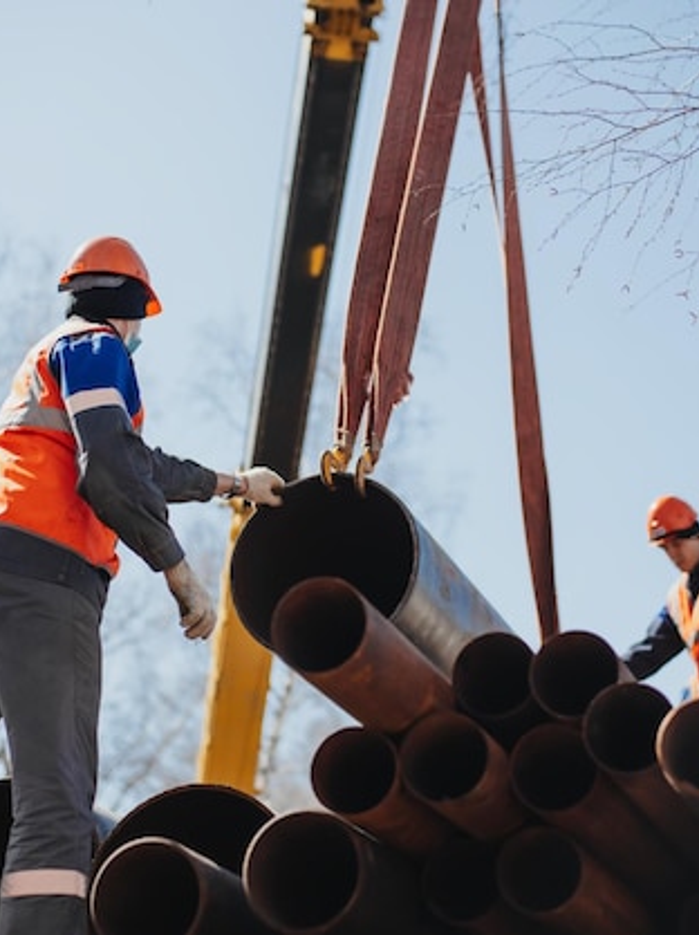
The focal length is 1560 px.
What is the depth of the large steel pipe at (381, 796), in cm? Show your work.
Edges: (332, 732), (418, 857)
Real span ≈ 30.9 cm
Span in the image = √((418 − 332)² + (857 − 732)²) = 152 px
Depth = focal length × real span / span in the image = 1560 × 30.9 / 152 = 317.1 cm
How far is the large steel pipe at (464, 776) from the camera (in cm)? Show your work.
Edges: (414, 725), (518, 829)
Real span ≈ 29.5 cm
Span in the image = √((518 − 414)² + (829 − 725)²) = 147 px
Depth = focal length × real span / span in the image = 1560 × 29.5 / 147 = 313.1 cm
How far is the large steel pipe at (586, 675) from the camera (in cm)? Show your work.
Edges: (537, 703), (610, 645)
Real span ≈ 19.5 cm
Span in the image = √((610 − 537)² + (703 − 645)²) = 93 px
Depth = focal length × real span / span in the image = 1560 × 19.5 / 93 = 327.1 cm
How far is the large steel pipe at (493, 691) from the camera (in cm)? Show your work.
Edges: (508, 632), (508, 750)
Real span ≈ 25.0 cm
Span in the image = 750 − 632 = 118 px
Depth = focal length × real span / span in the image = 1560 × 25.0 / 118 = 330.5 cm
